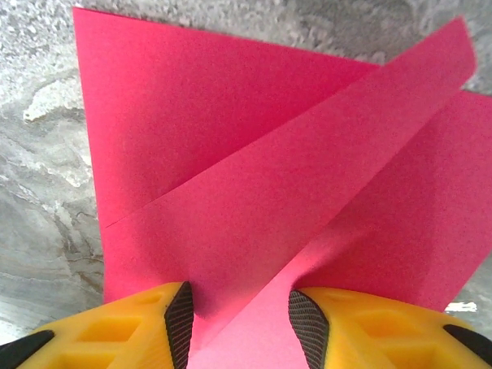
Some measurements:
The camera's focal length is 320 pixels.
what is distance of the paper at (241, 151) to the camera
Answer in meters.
0.069 m

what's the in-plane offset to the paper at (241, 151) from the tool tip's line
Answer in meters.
left by 0.002 m, up by 0.047 m

